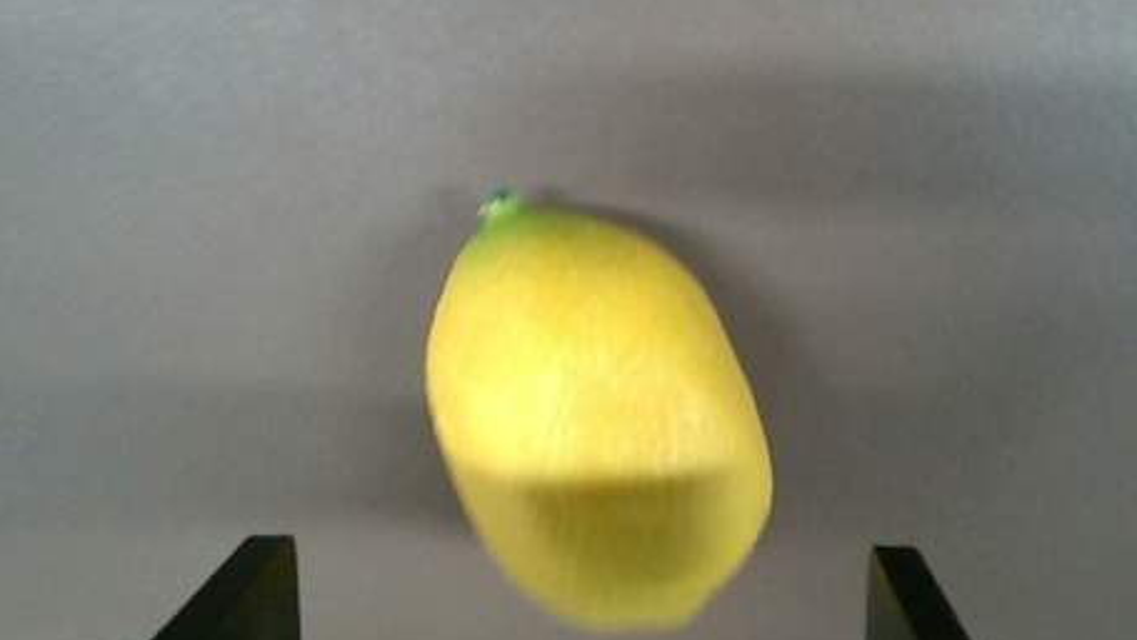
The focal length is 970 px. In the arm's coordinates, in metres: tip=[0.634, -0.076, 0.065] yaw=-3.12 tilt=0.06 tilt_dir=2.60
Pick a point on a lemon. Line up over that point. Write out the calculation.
Lemon: at (595, 416)
Spot straight below the gripper: (584, 552)
Error right in the image ≈ 0.004 m
Error up in the image ≈ 0.026 m
Image right, in the arm's axes = (cos(yaw), sin(yaw)) = (cos(-3.12), sin(-3.12)) = (-1.000, -0.022)
Image up, in the arm's axes = (-sin(yaw), cos(yaw)) = (0.022, -1.000)
Move = error right × image right + error up × image up = 0.004 × (-1.000, -0.022) + 0.026 × (0.022, -1.000) = (-0.003, -0.026) m
Goal = tip + move = (0.634, -0.076) + (-0.003, -0.026) = (0.631, -0.102) m
Distance to move = √((-0.003)² + (-0.026)²) = 0.026 m
Already lined up (within 0.02 m)? 0.026 ≥ 0.02, so no
